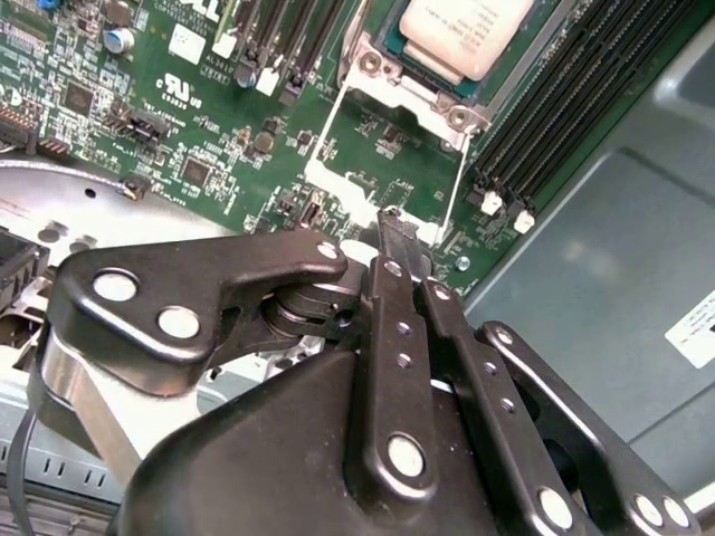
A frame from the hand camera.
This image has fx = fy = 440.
Find which of point x=657, y=162 and point x=106, y=508 lies farther from the camera. It's point x=106, y=508.
Find which of point x=494, y=229 and point x=133, y=69 lies farther from the camera. It's point x=494, y=229.
Give me the depth of point x=625, y=193. Depth: 18.7 cm.
Camera distance of point x=28, y=353? The depth is 19.3 cm.
Tell me how far into the scene point x=331, y=77 sits, measured from the camera. 19.5 cm.
